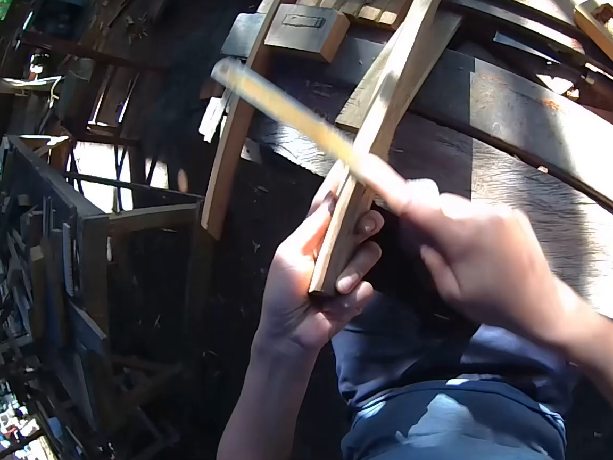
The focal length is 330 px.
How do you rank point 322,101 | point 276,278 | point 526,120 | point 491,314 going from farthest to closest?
point 322,101 > point 526,120 > point 276,278 > point 491,314

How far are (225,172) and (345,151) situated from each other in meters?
0.252

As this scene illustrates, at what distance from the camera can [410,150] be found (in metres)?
0.352

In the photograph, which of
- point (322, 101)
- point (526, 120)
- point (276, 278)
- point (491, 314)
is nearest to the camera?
point (491, 314)

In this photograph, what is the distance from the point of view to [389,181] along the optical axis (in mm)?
213

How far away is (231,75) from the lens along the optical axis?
23.5cm

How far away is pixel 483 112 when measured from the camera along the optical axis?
304mm

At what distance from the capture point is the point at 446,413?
0.287 meters

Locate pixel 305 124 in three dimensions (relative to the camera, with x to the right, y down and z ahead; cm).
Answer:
(-0.3, -7.6, 22.9)

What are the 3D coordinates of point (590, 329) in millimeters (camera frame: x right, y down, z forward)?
(194, 67, 156)

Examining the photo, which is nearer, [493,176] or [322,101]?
[493,176]

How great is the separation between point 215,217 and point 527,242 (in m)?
0.385

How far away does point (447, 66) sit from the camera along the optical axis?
32.2 centimetres

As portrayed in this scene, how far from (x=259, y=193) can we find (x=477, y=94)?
1039 mm

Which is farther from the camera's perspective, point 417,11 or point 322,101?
point 322,101

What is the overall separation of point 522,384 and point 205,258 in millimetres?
1219

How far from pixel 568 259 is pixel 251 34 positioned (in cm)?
53.7

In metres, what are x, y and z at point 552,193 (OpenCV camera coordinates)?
(0.261, -0.046, 0.279)

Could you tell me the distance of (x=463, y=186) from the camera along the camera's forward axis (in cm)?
32.4

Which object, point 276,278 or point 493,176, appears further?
point 493,176

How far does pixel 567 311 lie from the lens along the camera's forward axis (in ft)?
0.543

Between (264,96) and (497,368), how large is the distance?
387 millimetres

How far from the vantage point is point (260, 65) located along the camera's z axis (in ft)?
1.325
